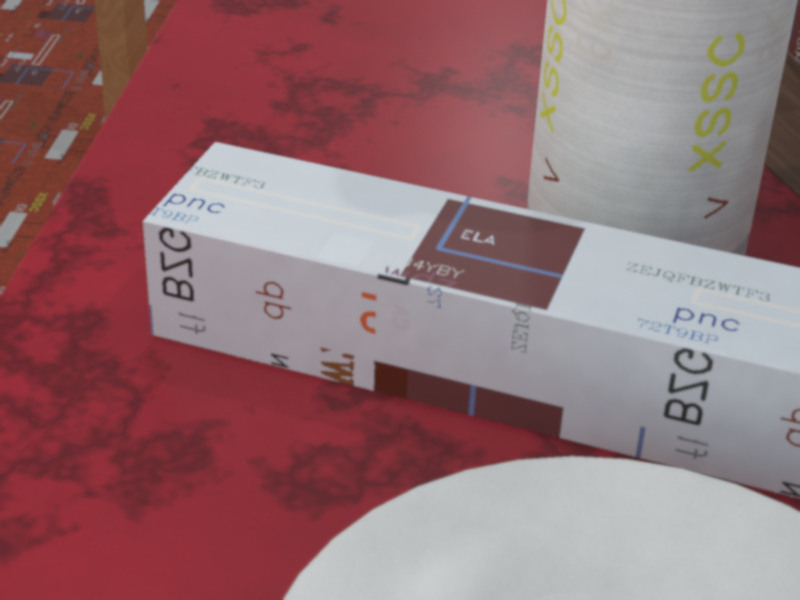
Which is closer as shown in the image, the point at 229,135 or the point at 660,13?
the point at 660,13

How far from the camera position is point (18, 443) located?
38.3cm

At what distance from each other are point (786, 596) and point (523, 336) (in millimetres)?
88

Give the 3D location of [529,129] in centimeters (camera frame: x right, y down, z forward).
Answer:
(4.4, -5.8, 52.1)

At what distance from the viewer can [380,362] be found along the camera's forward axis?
0.40 m

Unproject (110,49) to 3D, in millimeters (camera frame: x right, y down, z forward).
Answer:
(-375, -324, 1974)

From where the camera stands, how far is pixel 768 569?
34.1 cm

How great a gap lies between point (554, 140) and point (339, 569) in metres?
0.15

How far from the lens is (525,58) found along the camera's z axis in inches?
22.20

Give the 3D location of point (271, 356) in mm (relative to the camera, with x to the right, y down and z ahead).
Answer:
(-34, 15, 409)

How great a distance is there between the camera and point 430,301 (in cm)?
38.0

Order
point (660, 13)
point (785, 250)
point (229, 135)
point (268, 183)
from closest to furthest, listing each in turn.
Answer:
point (660, 13)
point (268, 183)
point (785, 250)
point (229, 135)

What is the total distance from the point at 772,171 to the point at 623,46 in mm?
131

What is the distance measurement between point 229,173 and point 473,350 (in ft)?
0.28

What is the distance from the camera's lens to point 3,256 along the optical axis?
1.91 metres

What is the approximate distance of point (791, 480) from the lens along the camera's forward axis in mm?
373

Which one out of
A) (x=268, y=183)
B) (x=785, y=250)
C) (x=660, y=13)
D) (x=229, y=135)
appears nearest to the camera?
(x=660, y=13)

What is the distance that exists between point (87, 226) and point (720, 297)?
19.5 centimetres

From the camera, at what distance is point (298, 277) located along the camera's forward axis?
391mm

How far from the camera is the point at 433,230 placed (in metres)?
0.40

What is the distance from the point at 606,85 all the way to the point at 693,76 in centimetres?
2.3

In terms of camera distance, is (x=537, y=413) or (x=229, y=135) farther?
(x=229, y=135)

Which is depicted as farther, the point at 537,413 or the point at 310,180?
the point at 310,180
